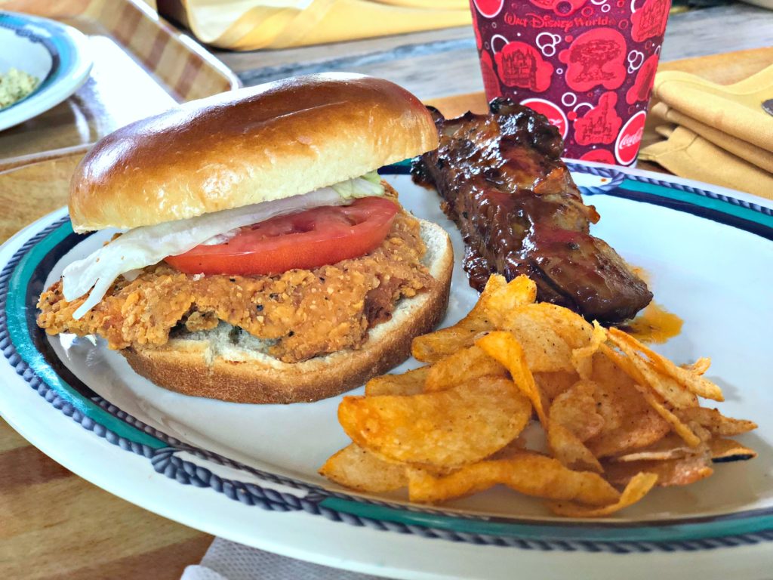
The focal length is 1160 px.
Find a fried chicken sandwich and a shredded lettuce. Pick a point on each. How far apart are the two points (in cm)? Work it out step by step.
Fried chicken sandwich: pixel (257, 240), depth ~ 36.7 cm
Shredded lettuce: pixel (189, 236), depth ~ 36.8 cm
Offset in the image plane ~ 2.2 cm
Depth offset = 36.8 - 36.7 = 0.1 cm
Distance = sqrt(offset in the image plane**2 + depth offset**2) = sqrt(2.2**2 + 0.1**2) = 2.2 cm
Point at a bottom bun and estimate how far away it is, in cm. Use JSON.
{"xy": [309, 376], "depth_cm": 36.8}
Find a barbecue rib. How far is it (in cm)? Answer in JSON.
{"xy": [526, 213], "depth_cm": 40.6}
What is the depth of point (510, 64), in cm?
49.8
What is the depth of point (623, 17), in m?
0.461
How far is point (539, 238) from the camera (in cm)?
39.5
